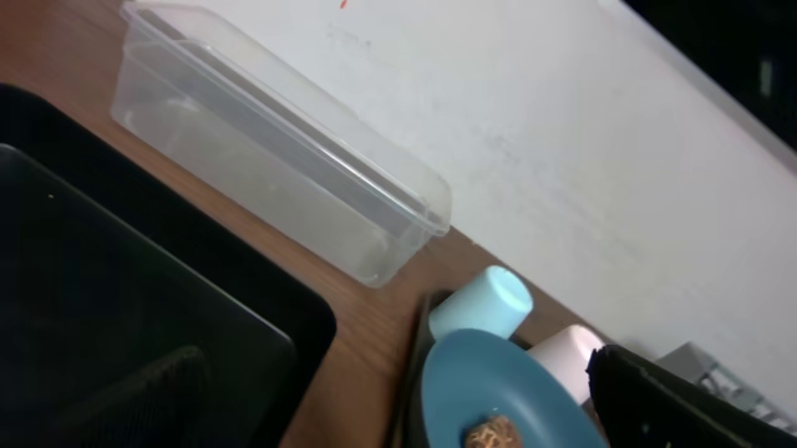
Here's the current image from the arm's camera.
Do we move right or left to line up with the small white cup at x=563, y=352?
right
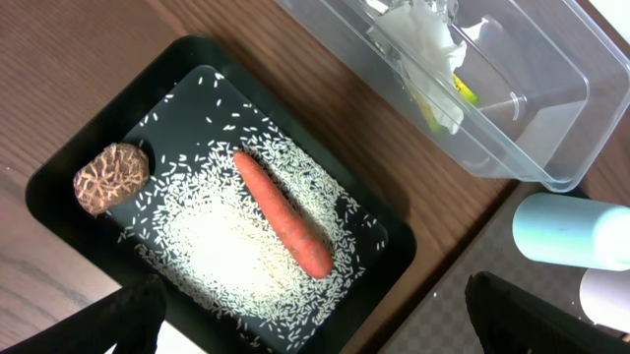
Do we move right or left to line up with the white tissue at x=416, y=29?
right
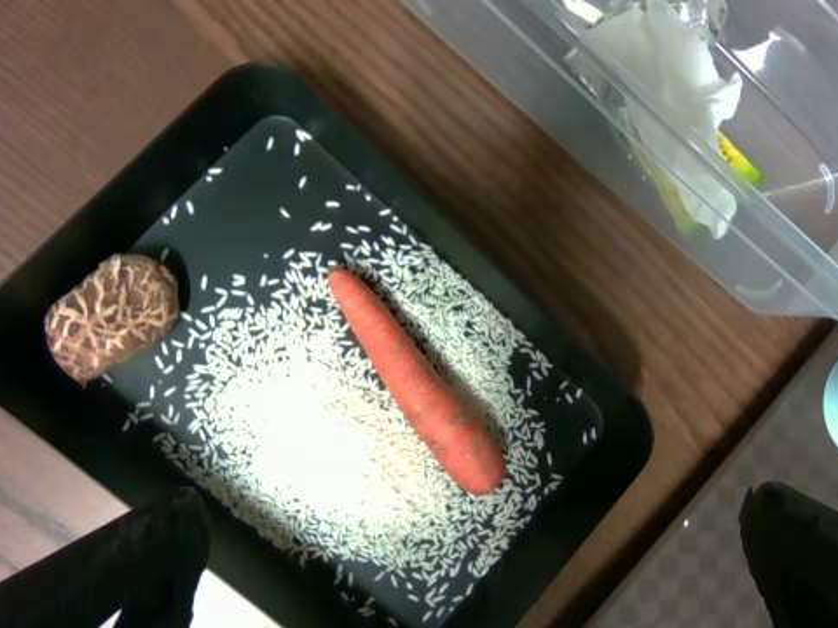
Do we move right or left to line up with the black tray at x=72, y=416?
left
